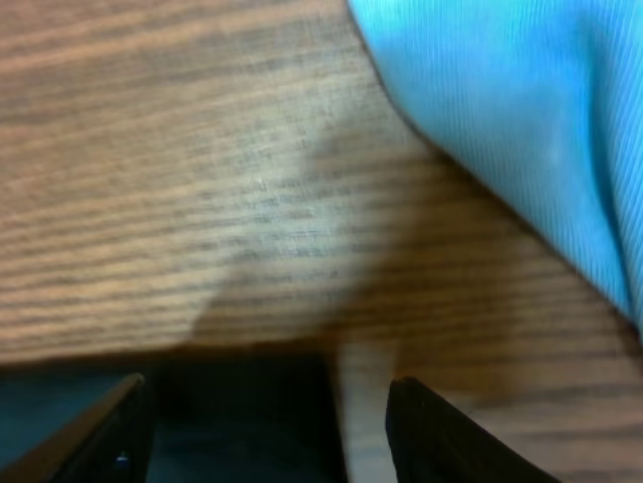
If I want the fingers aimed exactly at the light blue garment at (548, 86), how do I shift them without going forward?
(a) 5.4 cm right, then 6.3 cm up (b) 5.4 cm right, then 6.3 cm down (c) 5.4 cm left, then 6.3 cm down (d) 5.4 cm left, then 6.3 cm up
a
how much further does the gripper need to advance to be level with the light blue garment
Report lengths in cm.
1.7 cm
